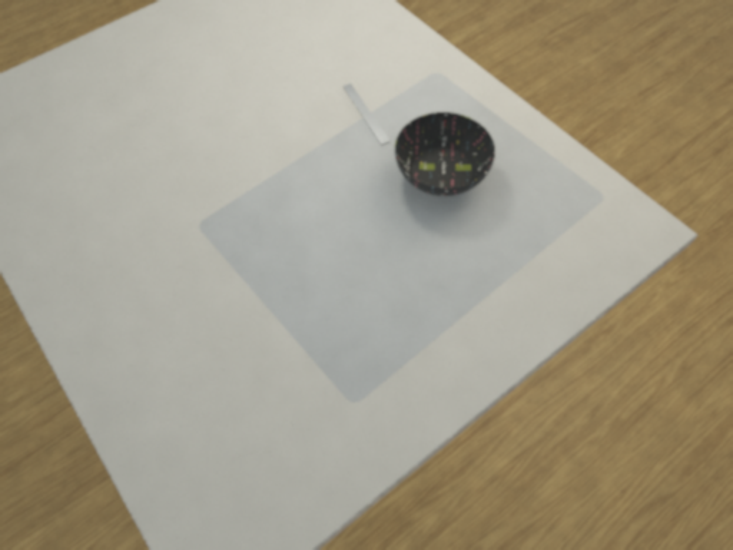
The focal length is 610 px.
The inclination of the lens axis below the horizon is 60 deg.
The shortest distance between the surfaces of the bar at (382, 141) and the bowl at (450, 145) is 47 millimetres.
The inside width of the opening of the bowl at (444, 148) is 160 millimetres.
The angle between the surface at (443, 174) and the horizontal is 0 deg.
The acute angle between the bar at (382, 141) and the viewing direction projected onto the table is 23 deg.
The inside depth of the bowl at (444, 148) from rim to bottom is 54 millimetres.
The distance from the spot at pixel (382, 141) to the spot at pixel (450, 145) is 118 millimetres.
